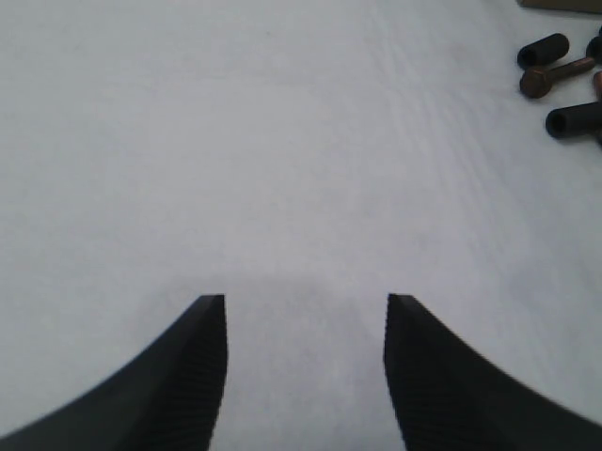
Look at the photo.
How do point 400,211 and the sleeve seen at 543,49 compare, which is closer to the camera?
Point 400,211
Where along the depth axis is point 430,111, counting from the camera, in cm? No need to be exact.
29 centimetres
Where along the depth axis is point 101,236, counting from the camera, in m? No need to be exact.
0.21 metres
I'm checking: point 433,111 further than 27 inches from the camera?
No
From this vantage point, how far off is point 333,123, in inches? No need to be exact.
11 inches
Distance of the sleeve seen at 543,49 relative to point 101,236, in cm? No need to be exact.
30 centimetres
